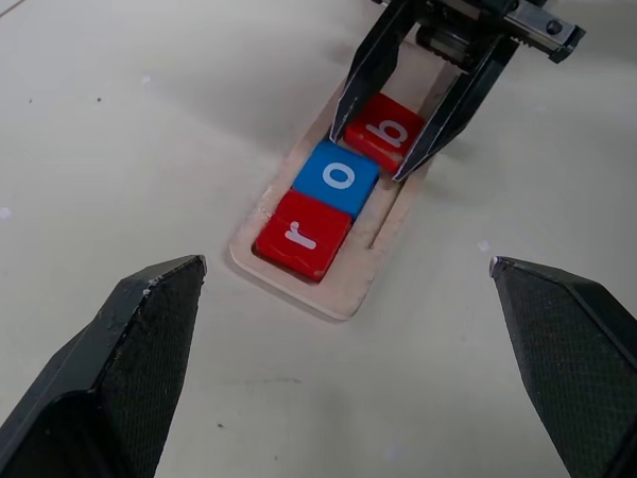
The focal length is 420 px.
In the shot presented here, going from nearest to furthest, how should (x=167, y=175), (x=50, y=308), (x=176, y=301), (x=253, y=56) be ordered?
(x=176, y=301), (x=50, y=308), (x=167, y=175), (x=253, y=56)

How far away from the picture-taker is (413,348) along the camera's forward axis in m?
0.162

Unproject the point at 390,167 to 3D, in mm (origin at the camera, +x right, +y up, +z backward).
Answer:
(32, 32, -187)

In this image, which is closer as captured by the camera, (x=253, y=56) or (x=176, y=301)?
(x=176, y=301)

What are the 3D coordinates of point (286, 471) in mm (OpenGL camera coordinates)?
(-11, -80, -142)

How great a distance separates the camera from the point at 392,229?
0.181 metres

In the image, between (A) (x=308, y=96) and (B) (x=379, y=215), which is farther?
(A) (x=308, y=96)

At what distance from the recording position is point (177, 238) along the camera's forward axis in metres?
0.176

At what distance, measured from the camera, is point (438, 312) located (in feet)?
0.555

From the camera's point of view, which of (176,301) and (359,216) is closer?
(176,301)

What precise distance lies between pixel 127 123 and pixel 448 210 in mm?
157

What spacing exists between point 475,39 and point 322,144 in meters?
0.081

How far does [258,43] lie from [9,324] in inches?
7.07

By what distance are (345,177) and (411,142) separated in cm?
3.5

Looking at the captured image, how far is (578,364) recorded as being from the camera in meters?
0.071

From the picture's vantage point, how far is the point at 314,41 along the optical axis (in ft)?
0.757

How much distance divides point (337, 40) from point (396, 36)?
0.051 m

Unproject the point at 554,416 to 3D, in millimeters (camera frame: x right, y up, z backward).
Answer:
(44, -33, -78)

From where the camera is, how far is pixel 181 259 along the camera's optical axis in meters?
0.095

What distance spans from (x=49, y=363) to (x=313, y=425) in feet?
0.349

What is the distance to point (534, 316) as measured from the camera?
0.278 feet

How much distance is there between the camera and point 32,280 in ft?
0.541

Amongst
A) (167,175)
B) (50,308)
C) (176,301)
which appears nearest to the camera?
(176,301)
